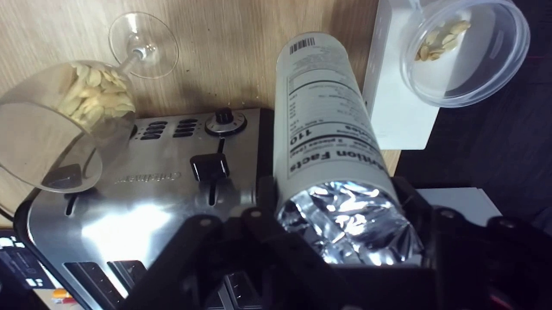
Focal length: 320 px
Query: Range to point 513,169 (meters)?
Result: about 1.521 m
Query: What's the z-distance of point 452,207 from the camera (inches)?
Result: about 57.9 in
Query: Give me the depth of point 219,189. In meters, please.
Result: about 0.300 m
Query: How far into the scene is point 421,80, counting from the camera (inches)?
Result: about 12.5 in
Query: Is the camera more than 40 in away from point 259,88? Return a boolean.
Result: false
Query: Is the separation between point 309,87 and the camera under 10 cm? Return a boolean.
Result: false
